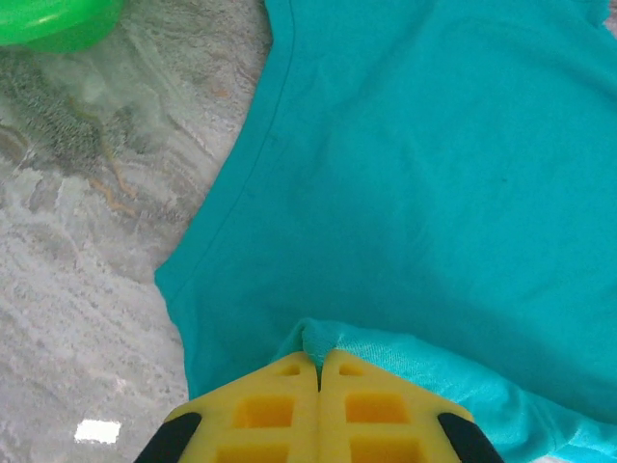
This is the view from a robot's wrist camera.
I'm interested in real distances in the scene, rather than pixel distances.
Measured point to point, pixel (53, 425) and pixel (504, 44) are 14 inches apart.
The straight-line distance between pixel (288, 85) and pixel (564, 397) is 12 inches.
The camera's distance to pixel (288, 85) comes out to 9 inches.
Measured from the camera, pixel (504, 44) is 10 inches away.
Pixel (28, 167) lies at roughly 8 inches from the camera.
